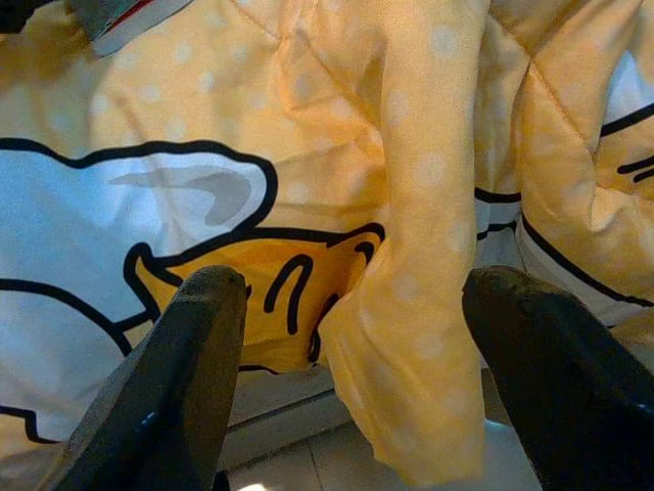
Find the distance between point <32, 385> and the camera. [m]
About 0.215 metres.
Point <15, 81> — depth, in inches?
It's about 8.6 inches away.
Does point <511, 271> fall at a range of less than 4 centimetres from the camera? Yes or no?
no
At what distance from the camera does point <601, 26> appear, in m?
About 0.227 metres from the camera.
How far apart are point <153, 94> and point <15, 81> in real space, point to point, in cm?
Roughly 7.0 centimetres.
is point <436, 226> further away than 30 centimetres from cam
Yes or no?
no
